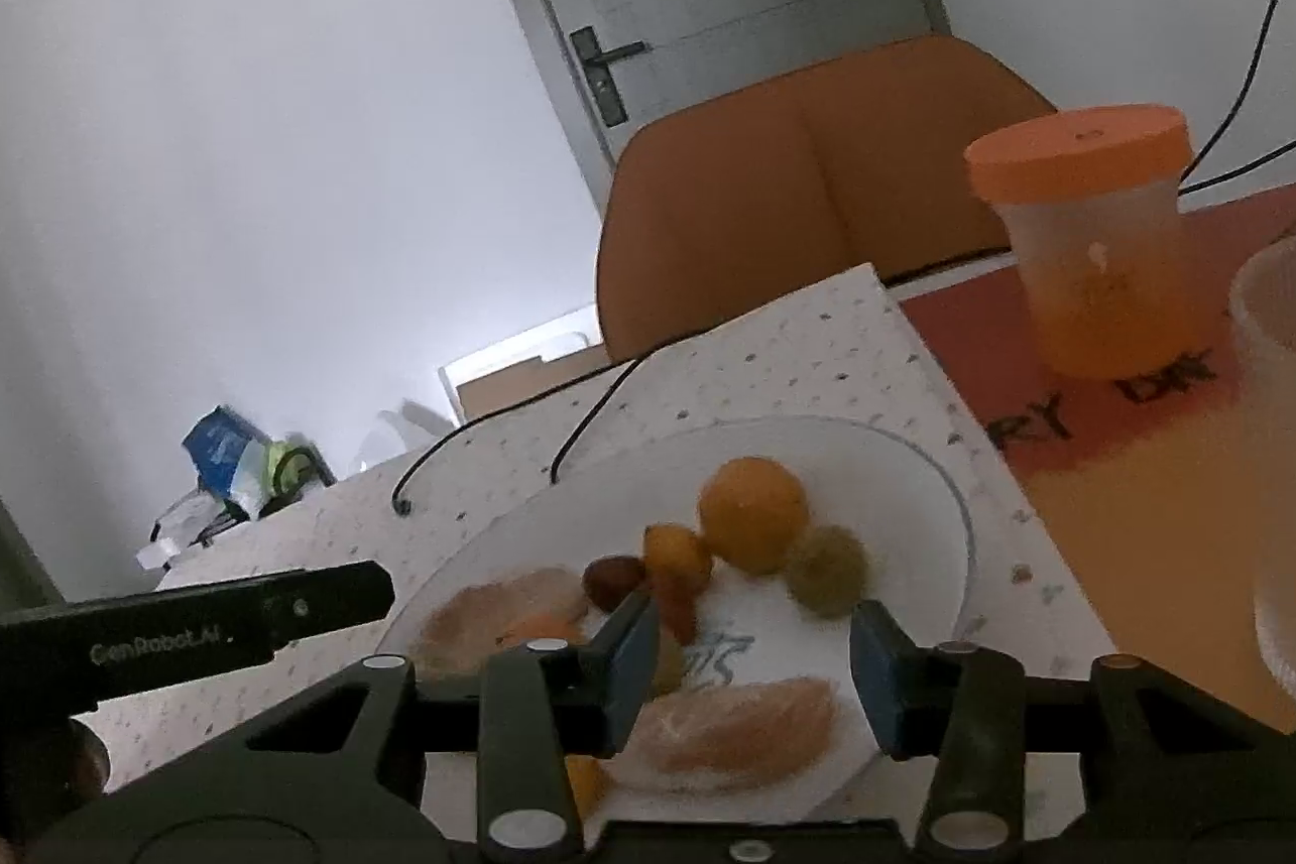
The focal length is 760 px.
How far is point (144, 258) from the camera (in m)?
1.539
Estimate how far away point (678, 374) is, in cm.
47.3
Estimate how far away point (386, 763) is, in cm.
6.7
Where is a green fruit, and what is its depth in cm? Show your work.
Location: (827, 566)
Opposite edges: (799, 602), (857, 540)
Apparent size = √((857 − 799)² + (602 − 540)²) = 85 px
True size ≈ 2.6 cm
Depth = focal length × true size ÷ apparent size = 760 × 2.6 ÷ 85 = 23.2 cm
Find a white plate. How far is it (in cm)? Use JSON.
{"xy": [866, 479], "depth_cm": 24.6}
